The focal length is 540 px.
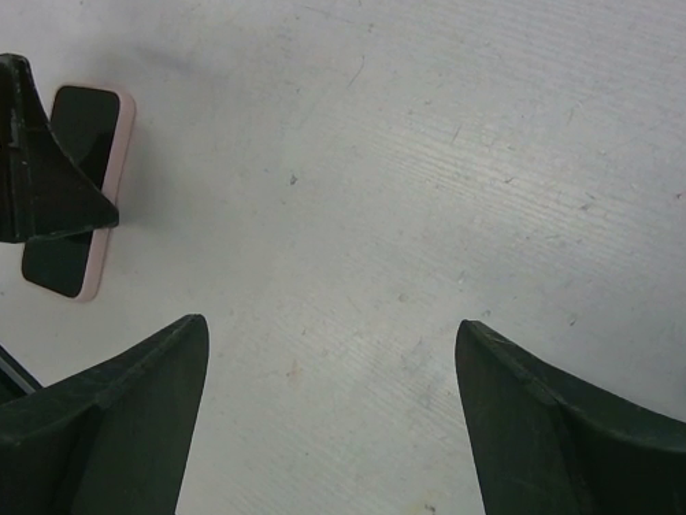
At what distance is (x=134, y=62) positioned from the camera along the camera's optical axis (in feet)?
1.214

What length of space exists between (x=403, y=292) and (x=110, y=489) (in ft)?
0.659

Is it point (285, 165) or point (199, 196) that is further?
point (199, 196)

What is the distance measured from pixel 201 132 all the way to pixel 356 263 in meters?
0.137

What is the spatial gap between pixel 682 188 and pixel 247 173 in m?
0.223

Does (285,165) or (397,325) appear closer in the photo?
(397,325)

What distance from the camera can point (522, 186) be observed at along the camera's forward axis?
251 millimetres

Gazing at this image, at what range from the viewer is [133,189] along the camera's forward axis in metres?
0.363

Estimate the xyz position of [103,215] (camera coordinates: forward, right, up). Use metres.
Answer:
(0.353, -0.157, 0.027)

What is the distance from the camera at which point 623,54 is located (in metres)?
0.236

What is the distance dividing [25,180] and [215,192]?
0.338ft

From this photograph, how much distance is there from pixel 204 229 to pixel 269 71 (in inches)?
4.03

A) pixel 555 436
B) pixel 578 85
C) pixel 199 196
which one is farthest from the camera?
pixel 199 196

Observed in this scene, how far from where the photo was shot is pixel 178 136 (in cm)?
34.8

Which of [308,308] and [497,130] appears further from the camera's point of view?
[308,308]

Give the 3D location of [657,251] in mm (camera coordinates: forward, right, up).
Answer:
(225, 132, 3)

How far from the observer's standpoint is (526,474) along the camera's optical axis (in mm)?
95

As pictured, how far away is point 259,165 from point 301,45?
72 mm

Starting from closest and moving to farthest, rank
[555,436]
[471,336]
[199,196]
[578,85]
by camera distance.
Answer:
[555,436] < [471,336] < [578,85] < [199,196]

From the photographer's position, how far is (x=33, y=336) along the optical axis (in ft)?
1.316

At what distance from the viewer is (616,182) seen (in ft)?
0.768

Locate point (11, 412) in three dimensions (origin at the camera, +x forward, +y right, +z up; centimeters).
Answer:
(8.1, -5.0, -2.4)

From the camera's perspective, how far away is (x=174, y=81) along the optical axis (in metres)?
0.352
